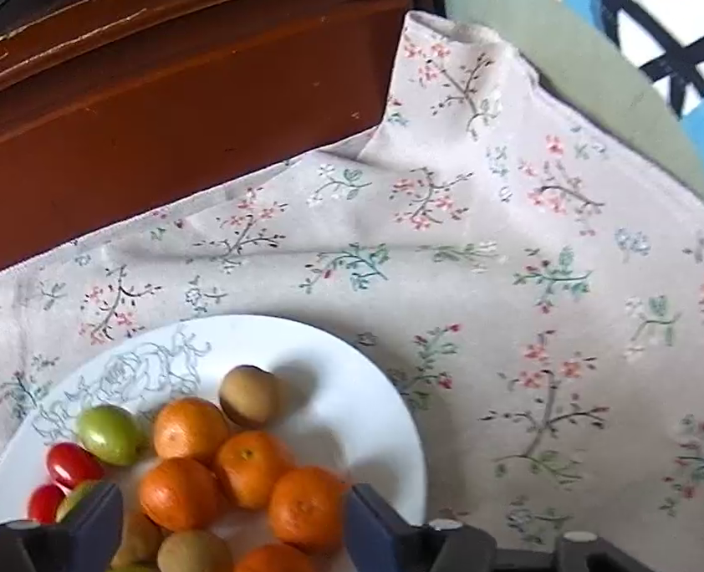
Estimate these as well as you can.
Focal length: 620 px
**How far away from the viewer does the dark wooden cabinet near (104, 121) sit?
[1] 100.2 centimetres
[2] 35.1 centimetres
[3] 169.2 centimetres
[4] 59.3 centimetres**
2

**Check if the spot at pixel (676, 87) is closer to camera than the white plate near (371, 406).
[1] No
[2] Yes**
2

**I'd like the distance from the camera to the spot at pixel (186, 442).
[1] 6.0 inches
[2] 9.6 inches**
2

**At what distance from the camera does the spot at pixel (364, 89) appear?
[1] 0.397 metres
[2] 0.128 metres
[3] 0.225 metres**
1

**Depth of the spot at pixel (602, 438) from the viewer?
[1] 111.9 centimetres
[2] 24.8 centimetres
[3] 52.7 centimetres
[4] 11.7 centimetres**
2

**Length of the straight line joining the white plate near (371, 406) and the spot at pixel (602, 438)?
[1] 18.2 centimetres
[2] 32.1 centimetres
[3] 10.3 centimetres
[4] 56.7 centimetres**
3

